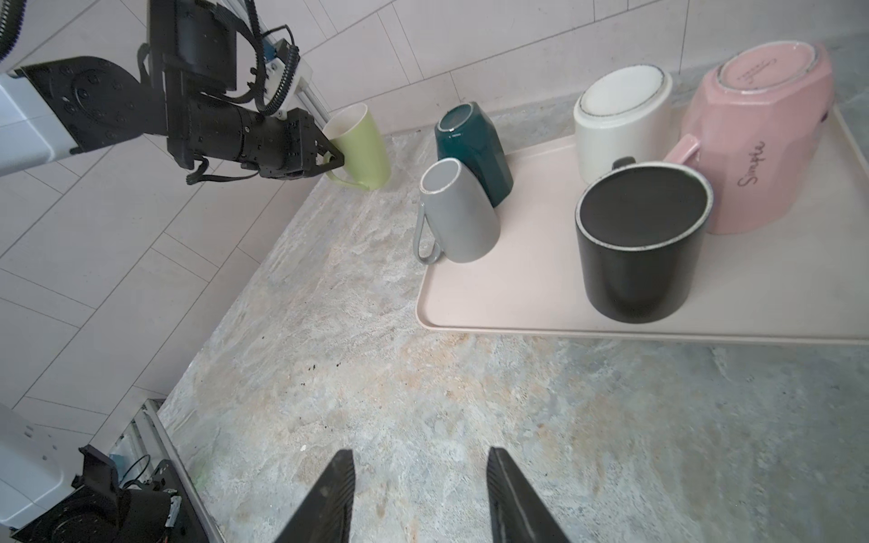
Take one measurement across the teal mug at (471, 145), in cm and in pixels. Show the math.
True size ~ 12.7 cm
Edge pixels: (443, 116), (512, 186)
Apparent size = sqrt((512 - 443)**2 + (186 - 116)**2) = 98 px
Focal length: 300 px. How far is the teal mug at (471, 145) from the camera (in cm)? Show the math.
Depth = focal length * true size / apparent size = 300 * 12.7 / 98 = 38.9 cm
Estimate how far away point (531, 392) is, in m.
0.29
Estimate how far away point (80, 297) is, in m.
0.57
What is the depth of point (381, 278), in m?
0.49
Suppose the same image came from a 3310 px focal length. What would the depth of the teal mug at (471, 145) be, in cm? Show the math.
Depth = focal length * true size / apparent size = 3310 * 12.7 / 98 = 428.9 cm
